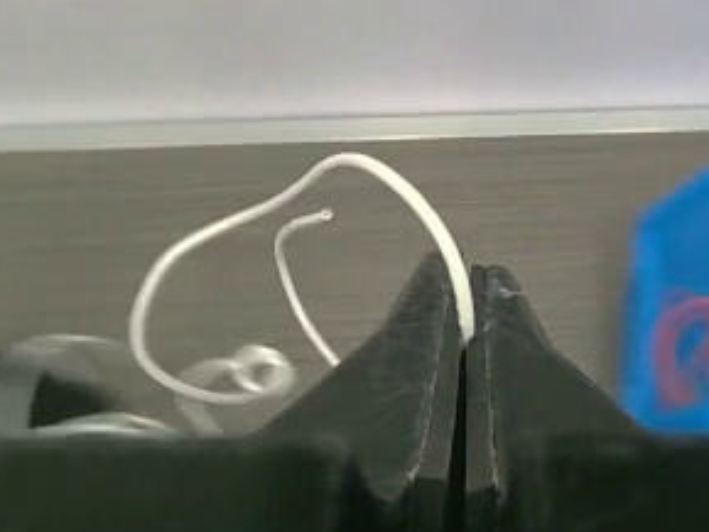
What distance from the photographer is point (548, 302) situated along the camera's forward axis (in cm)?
60.0

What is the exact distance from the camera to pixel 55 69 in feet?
2.274

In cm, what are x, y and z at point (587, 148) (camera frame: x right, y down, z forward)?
(16.5, -8.3, 66.2)

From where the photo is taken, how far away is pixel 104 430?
0.436m

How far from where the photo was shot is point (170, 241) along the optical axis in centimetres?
65.9

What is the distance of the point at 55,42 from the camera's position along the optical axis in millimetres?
672

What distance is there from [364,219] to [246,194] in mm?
85

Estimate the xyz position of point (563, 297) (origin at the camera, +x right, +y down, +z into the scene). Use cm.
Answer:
(13.2, 2.0, 60.1)

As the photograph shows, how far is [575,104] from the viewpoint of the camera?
0.691 m

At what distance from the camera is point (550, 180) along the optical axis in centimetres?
65.1

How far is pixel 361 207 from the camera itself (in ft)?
2.153

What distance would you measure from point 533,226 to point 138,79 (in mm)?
299

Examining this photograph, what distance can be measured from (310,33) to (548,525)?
0.638m

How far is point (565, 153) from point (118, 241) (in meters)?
0.309

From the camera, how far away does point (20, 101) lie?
0.722 m

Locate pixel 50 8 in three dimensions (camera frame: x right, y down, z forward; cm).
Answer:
(-19.8, -17.0, 64.5)

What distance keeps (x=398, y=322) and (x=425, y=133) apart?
0.582 m
